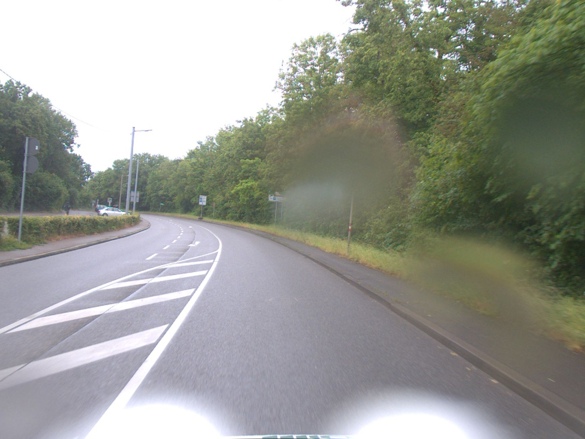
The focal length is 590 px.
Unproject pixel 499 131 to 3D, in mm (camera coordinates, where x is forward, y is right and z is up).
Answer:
(11690, 4072, 1644)

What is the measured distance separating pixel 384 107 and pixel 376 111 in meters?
0.45

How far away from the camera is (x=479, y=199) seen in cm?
1492

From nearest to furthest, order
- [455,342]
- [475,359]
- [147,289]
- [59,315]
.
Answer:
[475,359] → [455,342] → [59,315] → [147,289]

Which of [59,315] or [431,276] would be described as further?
[431,276]

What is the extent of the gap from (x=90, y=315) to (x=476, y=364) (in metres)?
5.63

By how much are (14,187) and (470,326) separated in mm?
76286

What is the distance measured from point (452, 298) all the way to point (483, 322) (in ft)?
6.99

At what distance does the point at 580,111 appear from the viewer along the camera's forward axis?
976cm

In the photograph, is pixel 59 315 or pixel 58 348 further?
pixel 59 315

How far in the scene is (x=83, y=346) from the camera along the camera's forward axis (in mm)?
6803

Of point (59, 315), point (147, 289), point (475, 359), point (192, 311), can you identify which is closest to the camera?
point (475, 359)

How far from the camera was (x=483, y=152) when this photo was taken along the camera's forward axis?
13671mm

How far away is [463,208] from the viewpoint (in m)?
16.1

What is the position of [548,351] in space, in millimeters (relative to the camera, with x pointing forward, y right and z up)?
(6580, 2813, -1384)

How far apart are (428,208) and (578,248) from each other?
20.1ft

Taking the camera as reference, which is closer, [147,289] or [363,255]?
[147,289]

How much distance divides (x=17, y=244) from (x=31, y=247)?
0.49 m

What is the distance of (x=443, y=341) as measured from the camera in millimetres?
7431

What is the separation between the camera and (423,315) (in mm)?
8929

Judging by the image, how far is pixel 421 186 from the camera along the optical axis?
59.5 ft

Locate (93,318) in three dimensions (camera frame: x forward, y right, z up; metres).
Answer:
(8.58, -2.91, -1.38)

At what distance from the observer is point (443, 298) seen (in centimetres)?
1070
